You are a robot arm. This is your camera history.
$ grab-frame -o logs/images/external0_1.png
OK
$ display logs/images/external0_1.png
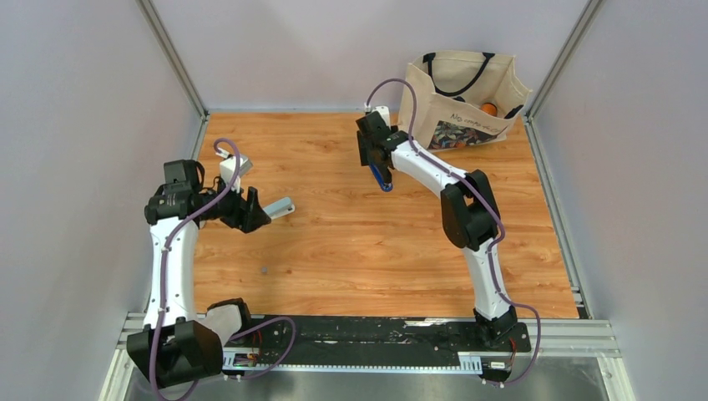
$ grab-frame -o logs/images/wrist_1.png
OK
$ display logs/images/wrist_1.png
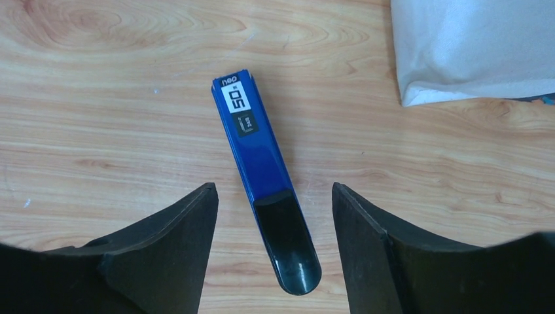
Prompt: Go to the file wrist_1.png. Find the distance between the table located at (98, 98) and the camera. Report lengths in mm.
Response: 201 mm

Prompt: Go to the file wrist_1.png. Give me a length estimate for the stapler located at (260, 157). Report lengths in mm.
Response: 142 mm

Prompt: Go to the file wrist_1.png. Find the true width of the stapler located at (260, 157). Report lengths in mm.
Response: 28 mm

